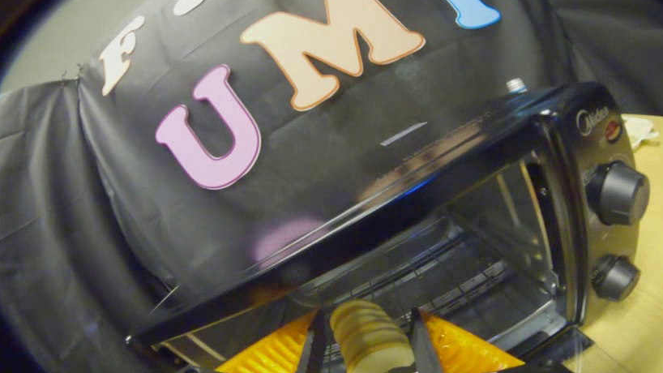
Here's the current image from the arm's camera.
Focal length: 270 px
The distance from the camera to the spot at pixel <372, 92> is 0.541 m.
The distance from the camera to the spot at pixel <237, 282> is 0.097 m.
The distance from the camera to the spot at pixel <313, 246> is 0.092 m.
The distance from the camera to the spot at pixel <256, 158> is 0.602 m.
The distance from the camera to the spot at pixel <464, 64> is 0.505 m.
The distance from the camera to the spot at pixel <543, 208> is 0.102 m.
